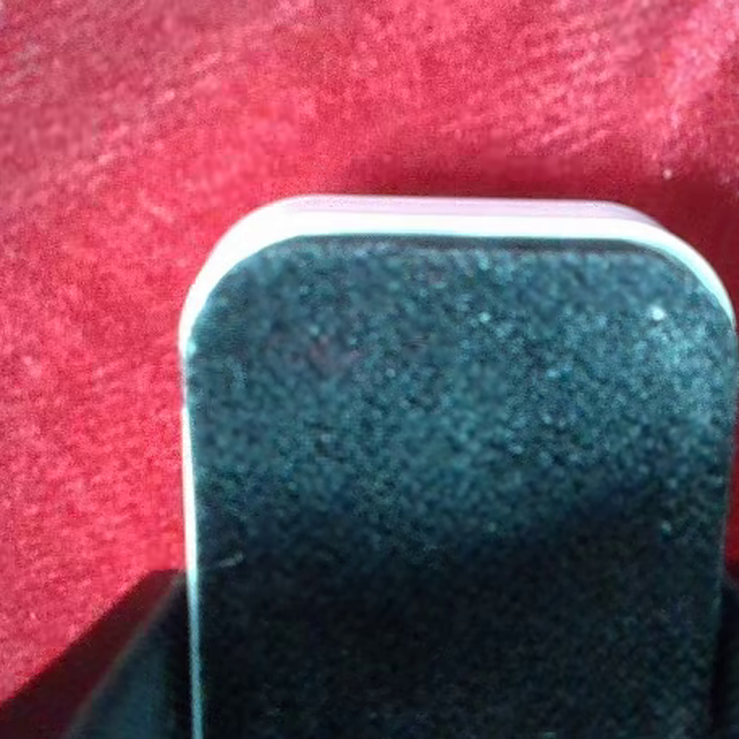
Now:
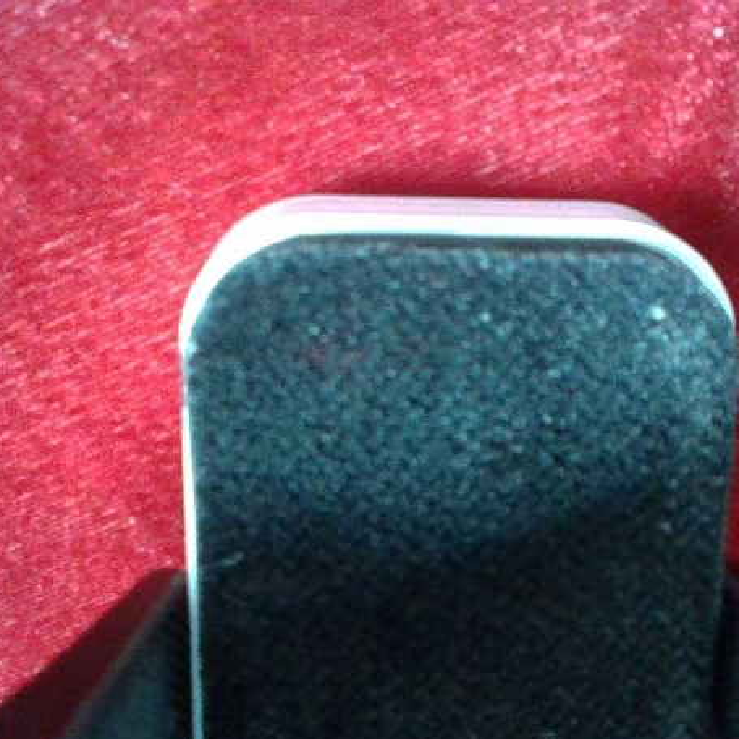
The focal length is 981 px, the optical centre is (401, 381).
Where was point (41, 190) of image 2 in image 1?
[93, 326]
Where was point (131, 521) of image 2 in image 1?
hidden
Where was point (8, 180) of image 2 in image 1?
[66, 320]
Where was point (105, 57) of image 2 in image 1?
[146, 216]
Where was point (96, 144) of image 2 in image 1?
[139, 287]
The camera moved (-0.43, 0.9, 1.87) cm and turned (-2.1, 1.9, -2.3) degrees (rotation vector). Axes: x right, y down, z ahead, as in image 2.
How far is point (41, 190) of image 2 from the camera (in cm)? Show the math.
Match in image 1: (93, 326)
Lens distortion: small
With the camera's turn undone = (93, 326) rotated by (2.1, -1.9, 2.3) degrees = (59, 276)
Shift in y = 276 - 190 = 86 px
Pixels from centre = 276 - 381 = -105 px
Depth = (focal length * move down - pixels from centre * move ahead) / shift = (981 * 0.9 - (-105) * 1.87) / 86 = (882.9 - (-196.35)) / 86 = 1079.25 / 86 = 12.5 cm
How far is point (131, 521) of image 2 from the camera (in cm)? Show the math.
Match in image 1: hidden, so can't triangulate
Depth ≈ 14.7 cm
